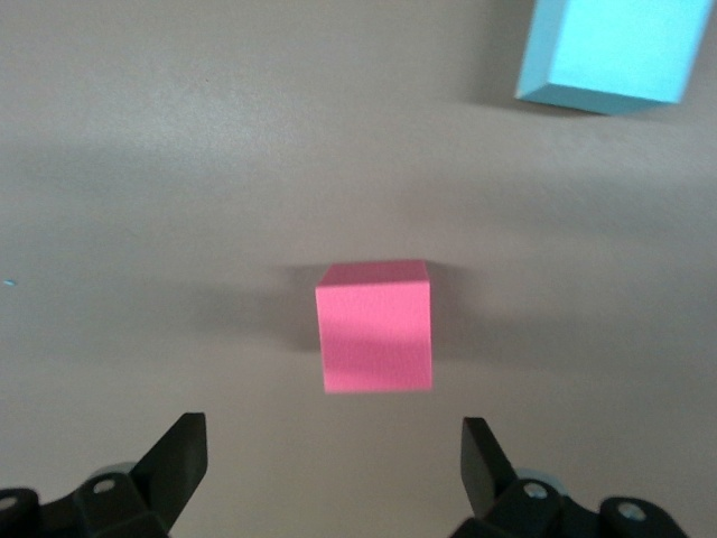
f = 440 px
Query: How wide does the hand have to open to take the red block in centimeters? Answer in a sentence.
Result: The real width of the red block is roughly 5.9 cm.
Query: Roughly how far is the red block seen at (374, 325) from the light blue cube seen at (612, 50) in the actual scene in centimeters? Answer in a sentence.
Result: In the real scene, the red block and the light blue cube are separated by 16.7 cm, point to point.
